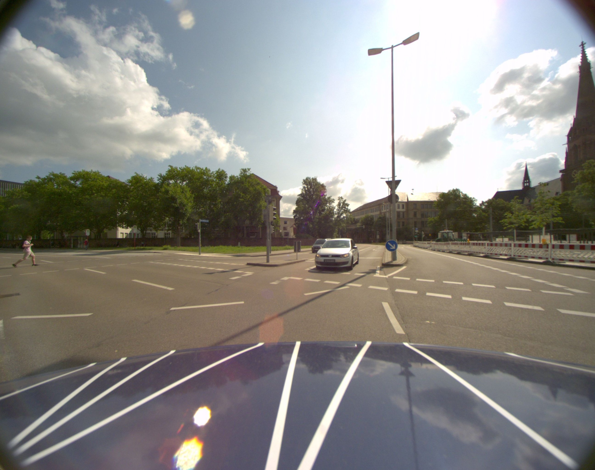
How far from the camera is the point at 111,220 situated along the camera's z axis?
51.0 metres

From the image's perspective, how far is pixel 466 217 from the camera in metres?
77.0

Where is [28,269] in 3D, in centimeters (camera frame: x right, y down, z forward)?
(-1534, 186, 1187)

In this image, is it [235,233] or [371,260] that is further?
[235,233]

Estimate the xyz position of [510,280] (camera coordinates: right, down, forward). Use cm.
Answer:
(752, 152, 744)

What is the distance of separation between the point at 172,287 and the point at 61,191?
59.2 metres

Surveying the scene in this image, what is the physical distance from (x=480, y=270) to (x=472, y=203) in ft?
269

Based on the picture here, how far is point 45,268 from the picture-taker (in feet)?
40.4

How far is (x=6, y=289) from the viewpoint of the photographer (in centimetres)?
721

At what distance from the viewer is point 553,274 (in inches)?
337

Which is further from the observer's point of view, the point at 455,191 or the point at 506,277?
the point at 455,191

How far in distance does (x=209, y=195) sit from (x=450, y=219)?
80.7 m

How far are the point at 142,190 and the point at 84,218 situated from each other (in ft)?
42.4

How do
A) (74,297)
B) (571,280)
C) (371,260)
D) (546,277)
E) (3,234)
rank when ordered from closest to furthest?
(74,297) < (571,280) < (546,277) < (371,260) < (3,234)

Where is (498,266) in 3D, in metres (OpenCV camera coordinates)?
(10.73, 1.55, 11.23)

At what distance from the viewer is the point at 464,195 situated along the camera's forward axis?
3019 inches

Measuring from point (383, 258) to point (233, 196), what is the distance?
149 ft

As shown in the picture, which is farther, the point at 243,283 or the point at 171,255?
the point at 171,255

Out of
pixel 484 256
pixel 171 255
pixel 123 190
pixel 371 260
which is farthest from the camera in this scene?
pixel 123 190

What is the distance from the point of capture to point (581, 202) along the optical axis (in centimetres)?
4894

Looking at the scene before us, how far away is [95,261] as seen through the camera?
15.4 meters

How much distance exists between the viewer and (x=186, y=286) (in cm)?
704

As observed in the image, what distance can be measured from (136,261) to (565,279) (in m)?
22.9
